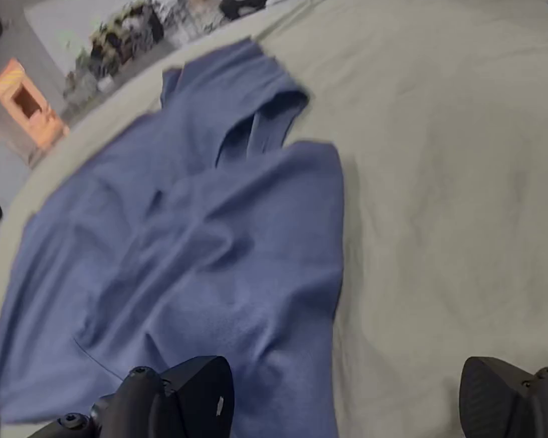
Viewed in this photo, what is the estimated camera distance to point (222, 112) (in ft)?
1.080

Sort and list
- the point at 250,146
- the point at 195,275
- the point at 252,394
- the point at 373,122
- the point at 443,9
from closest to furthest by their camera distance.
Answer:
the point at 252,394
the point at 195,275
the point at 373,122
the point at 250,146
the point at 443,9

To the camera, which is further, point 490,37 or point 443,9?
point 443,9

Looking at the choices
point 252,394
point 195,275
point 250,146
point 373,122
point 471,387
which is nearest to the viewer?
point 471,387

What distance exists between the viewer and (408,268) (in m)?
0.136

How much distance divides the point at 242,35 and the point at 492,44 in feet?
1.807

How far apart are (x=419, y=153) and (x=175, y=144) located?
0.271 meters

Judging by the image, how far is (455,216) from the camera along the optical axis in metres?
0.142

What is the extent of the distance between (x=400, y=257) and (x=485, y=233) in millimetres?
52

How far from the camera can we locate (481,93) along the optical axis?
0.639 ft

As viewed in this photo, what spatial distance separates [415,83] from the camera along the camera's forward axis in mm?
235

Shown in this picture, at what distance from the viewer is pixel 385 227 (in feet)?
0.514

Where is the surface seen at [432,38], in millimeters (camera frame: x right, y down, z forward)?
(191, -246, 287)

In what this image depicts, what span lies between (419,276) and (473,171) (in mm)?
86

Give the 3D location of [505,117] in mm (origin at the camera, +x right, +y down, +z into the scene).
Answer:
(180, -89, 168)

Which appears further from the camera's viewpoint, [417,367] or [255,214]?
[255,214]

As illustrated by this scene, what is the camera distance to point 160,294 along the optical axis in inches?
7.12

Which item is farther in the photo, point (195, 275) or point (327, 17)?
point (327, 17)

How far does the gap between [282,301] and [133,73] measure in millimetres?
5544

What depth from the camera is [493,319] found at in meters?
0.101

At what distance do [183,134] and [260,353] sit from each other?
27.7 centimetres

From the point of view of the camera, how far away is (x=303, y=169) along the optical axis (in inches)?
7.36

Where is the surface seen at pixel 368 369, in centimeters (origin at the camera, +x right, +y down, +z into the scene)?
(4.1, 7.0, 11.5)
